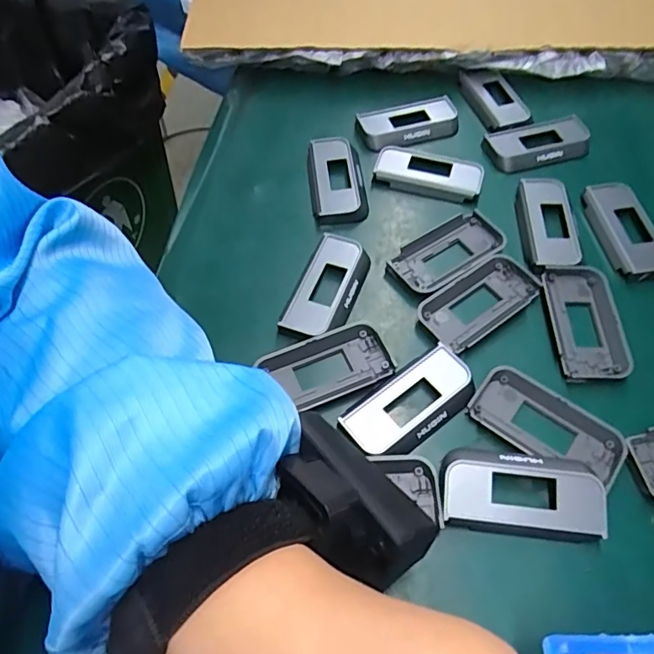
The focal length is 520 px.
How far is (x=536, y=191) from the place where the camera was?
13.72 inches

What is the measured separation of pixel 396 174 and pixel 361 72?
121 mm

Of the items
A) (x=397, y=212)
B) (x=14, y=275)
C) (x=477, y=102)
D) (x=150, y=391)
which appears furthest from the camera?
(x=477, y=102)

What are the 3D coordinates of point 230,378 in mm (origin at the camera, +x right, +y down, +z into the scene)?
(-36, 20, 197)

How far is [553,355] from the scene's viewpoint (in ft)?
0.984

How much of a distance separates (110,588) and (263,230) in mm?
255

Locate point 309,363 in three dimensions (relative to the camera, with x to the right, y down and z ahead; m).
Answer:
(-0.010, 0.021, 0.297)

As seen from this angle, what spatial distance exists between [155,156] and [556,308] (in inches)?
26.88

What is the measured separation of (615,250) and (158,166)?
69.7 centimetres

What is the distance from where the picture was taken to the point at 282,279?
1.113 feet

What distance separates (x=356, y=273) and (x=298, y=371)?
7.1 centimetres

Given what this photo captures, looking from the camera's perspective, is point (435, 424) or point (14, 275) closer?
point (14, 275)

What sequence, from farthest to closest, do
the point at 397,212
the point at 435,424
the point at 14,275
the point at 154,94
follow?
the point at 154,94 → the point at 397,212 → the point at 435,424 → the point at 14,275

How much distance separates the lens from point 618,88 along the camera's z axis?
417mm

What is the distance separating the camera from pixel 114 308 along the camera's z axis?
236 mm

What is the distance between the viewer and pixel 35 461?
174 mm

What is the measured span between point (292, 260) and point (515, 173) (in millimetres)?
175

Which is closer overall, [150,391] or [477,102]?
[150,391]

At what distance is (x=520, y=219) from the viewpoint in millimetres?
346

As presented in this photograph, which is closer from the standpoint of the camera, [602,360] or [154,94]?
[602,360]

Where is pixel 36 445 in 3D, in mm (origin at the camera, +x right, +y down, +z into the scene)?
(-97, 40, 174)

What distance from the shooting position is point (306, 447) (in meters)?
0.204

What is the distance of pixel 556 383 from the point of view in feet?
0.958
